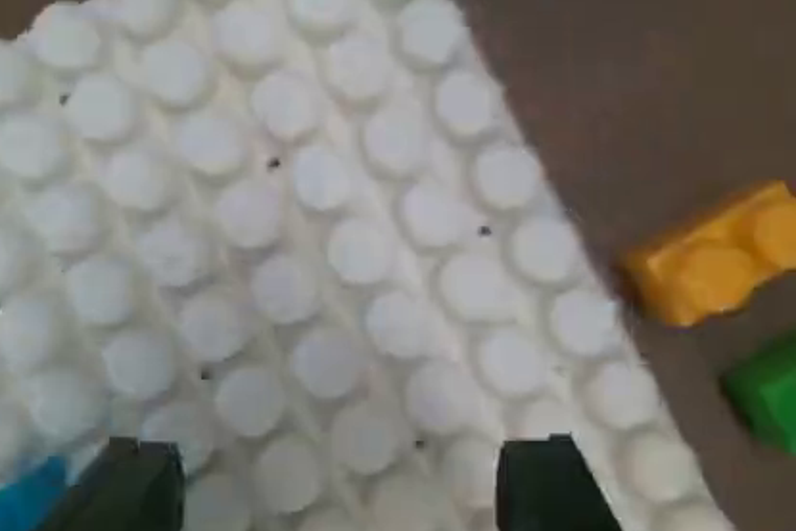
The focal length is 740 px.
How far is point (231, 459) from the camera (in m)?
0.282
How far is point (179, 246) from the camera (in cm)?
27.9
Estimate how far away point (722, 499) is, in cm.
31.8
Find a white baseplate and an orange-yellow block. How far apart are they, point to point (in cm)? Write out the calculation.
White baseplate: at (234, 215), depth ~ 28.2 cm
Orange-yellow block: at (702, 269), depth ~ 27.0 cm
Difference across the image ~ 17.4 cm
Depth difference = 28.2 - 27.0 = 1.2 cm
Distance = sqrt(difference across the image**2 + depth difference**2) = sqrt(17.4**2 + 1.2**2) = 17.4 cm
